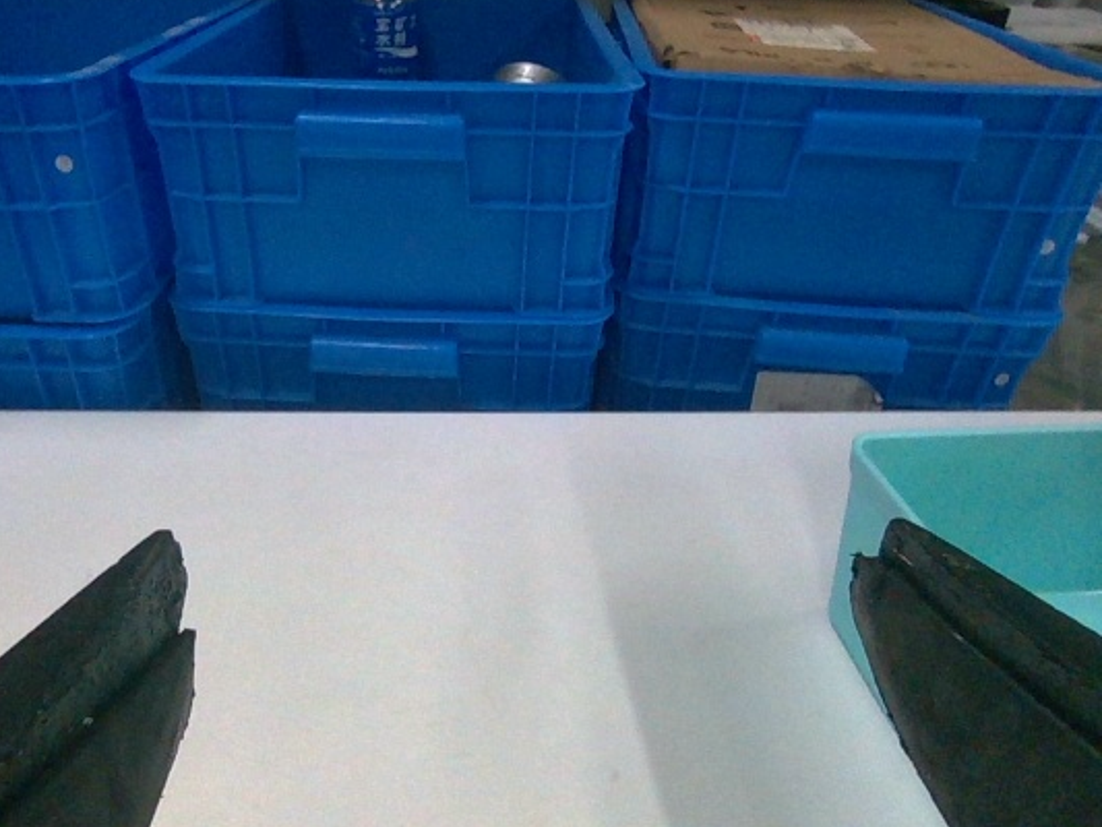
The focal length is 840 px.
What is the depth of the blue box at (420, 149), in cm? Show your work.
Physical size ≈ 29.2 cm
Edges: (159, 146), (620, 152)
Size in pixels = √((620 − 159)² + (152 − 146)²) = 461 px
Depth = focal length × physical size ÷ size in pixels = 840 × 29.2 ÷ 461 = 53.2 cm
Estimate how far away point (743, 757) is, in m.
0.352
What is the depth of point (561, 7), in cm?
85.9
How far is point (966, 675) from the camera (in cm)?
8.5
